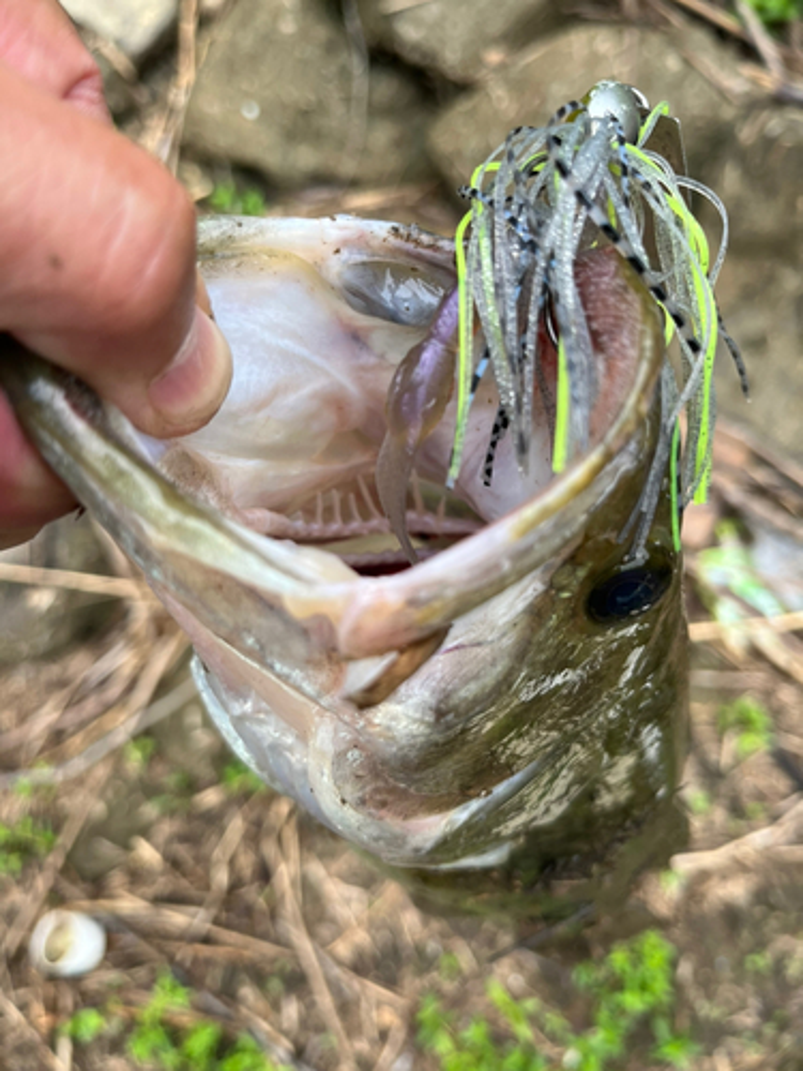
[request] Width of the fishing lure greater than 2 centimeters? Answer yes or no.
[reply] Yes
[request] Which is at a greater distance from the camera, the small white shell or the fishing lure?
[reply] small white shell
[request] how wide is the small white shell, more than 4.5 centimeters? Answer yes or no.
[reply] No
